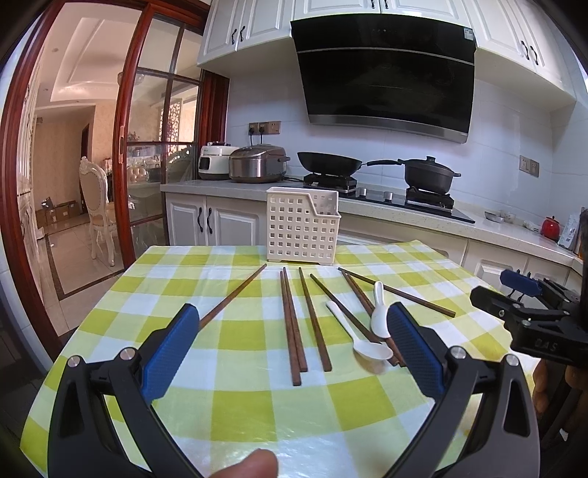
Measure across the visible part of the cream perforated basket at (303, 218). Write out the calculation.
True size ≈ 14.1 cm
Edge pixels: (267, 223), (338, 227)
Apparent size = sqrt((338 - 267)^2 + (227 - 223)^2) = 71 px
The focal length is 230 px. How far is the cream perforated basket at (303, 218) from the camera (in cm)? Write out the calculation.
Depth = focal length * true size / apparent size = 230 * 14.1 / 71 = 45.7 cm
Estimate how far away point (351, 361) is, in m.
0.224
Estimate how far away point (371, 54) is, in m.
0.750
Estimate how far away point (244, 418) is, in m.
0.151
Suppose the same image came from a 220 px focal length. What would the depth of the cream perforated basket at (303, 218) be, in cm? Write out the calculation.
Depth = focal length * true size / apparent size = 220 * 14.1 / 71 = 43.7 cm
